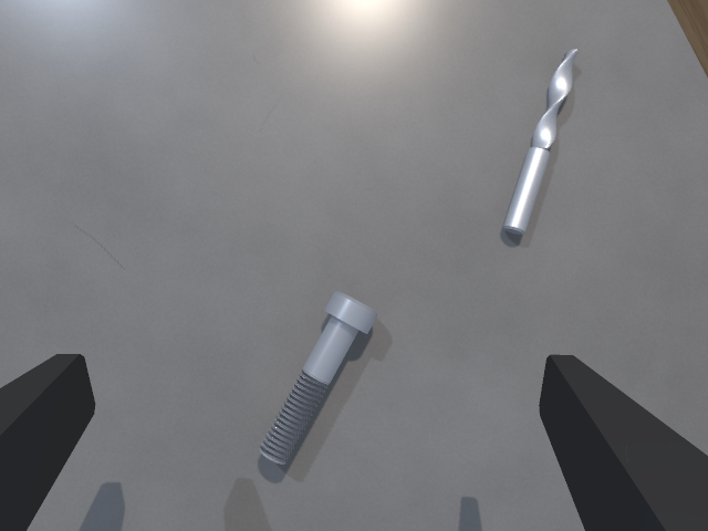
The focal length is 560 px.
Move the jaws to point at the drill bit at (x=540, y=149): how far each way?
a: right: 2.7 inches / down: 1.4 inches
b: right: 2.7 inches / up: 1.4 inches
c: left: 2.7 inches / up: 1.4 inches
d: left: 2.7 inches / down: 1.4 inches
b
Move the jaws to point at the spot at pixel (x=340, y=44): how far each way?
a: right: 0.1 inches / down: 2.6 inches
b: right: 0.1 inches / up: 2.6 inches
b
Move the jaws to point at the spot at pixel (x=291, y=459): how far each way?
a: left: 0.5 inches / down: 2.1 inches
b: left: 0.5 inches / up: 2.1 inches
a
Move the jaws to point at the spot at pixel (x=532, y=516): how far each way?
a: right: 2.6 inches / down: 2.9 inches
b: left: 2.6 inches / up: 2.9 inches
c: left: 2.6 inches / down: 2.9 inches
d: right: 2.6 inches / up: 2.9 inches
a
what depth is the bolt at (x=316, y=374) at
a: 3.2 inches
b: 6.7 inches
b
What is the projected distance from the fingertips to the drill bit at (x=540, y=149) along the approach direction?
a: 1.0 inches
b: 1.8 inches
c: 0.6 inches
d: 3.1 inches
d
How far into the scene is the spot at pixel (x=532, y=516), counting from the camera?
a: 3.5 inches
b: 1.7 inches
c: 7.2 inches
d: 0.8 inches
c
